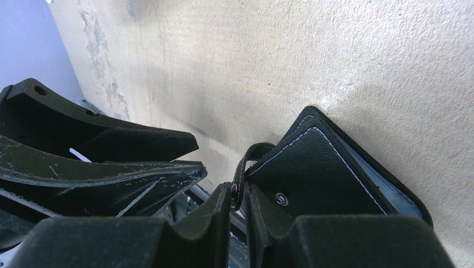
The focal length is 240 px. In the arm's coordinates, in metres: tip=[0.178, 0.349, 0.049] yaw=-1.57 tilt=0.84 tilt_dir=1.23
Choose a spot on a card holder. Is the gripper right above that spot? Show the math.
Card holder: pixel (330, 173)
Where the gripper would land: (239, 179)
Error right in the image ≈ 0.049 m
Error up in the image ≈ 0.029 m
Image right, in the arm's axes = (cos(yaw), sin(yaw)) = (cos(-1.57), sin(-1.57)) = (0.001, -1.000)
Image up, in the arm's axes = (-sin(yaw), cos(yaw)) = (1.000, 0.001)
Move = error right * image right + error up * image up = 0.049 * (0.001, -1.000) + 0.029 * (1.000, 0.001) = (0.029, -0.049) m
Target = tip + move = (0.178, 0.349) + (0.029, -0.049) = (0.207, 0.300) m
Length of the move = sqrt(0.029^2 + (-0.049)^2) = 0.057 m
Lined up (within 0.02 m)? 0.057 >= 0.02, so no
